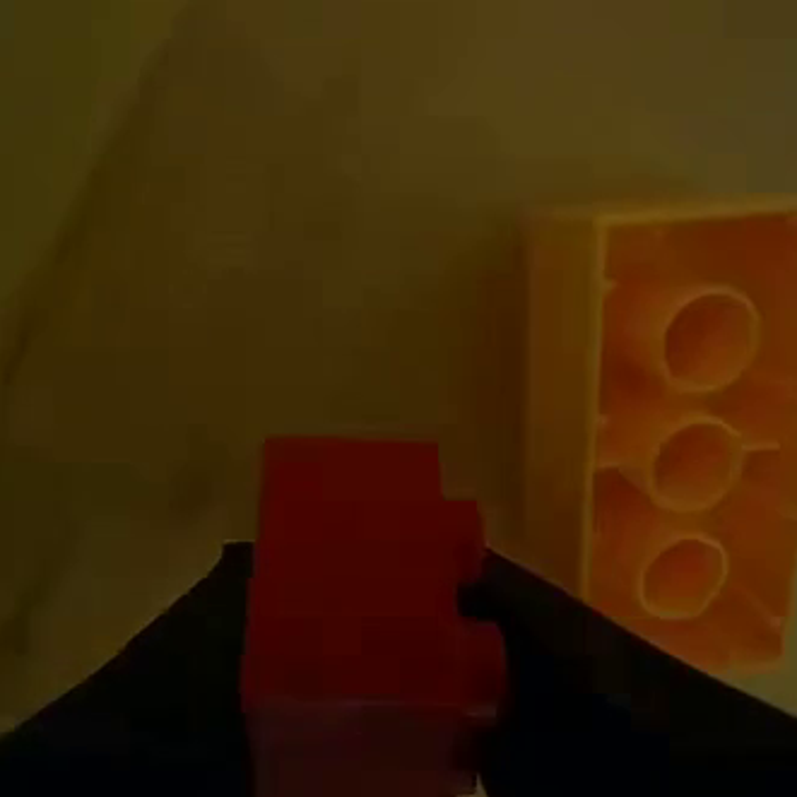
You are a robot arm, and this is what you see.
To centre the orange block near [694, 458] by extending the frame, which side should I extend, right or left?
right

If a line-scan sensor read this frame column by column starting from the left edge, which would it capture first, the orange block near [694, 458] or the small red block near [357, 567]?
the small red block

